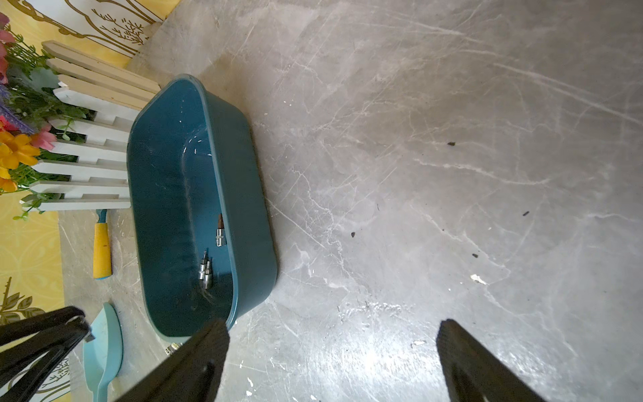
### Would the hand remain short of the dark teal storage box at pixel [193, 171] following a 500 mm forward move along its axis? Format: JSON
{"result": false}

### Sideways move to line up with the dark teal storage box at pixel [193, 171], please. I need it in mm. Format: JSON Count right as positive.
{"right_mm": -194}

